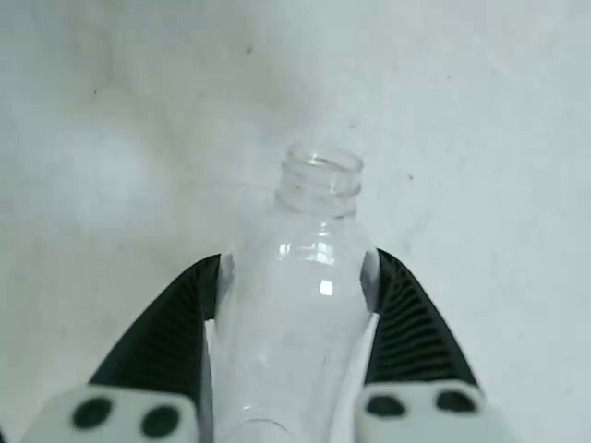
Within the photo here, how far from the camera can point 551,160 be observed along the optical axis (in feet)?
0.538

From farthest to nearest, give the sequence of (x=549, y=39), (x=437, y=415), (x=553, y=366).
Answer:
(x=553, y=366)
(x=549, y=39)
(x=437, y=415)

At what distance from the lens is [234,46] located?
0.485ft

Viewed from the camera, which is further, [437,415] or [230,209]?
[230,209]

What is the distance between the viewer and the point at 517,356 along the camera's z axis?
0.658 ft

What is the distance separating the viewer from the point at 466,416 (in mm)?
76

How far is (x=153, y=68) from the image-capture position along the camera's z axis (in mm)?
150

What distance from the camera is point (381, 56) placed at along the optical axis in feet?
0.490

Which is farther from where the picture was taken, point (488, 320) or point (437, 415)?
point (488, 320)

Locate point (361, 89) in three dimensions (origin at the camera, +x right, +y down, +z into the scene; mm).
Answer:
(20, -49, 153)

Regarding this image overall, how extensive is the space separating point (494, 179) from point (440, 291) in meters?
0.054

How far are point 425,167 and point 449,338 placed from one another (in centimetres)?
8.5

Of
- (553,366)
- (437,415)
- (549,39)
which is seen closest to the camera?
(437,415)

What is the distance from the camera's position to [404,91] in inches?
6.06

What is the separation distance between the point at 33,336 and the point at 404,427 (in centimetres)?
18.9

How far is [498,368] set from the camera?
203 millimetres

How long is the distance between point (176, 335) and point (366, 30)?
11.7cm

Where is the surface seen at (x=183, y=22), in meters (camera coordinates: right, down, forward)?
(-0.042, -0.069, 0.145)

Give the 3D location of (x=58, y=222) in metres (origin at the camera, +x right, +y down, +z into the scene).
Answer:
(-0.102, 0.000, 0.172)

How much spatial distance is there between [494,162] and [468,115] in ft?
0.073

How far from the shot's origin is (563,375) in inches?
8.07

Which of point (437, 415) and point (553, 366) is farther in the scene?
point (553, 366)

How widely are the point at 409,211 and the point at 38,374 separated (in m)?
0.191
